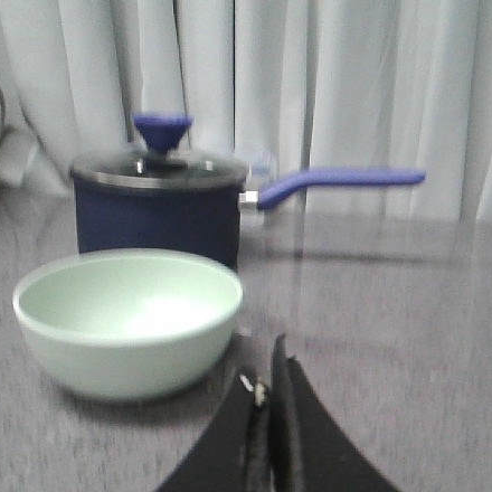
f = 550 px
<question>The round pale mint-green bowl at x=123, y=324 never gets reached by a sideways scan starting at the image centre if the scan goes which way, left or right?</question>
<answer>right</answer>
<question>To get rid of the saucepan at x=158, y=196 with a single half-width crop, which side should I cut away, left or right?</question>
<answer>left</answer>
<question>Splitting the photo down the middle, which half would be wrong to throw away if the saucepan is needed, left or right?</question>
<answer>left</answer>
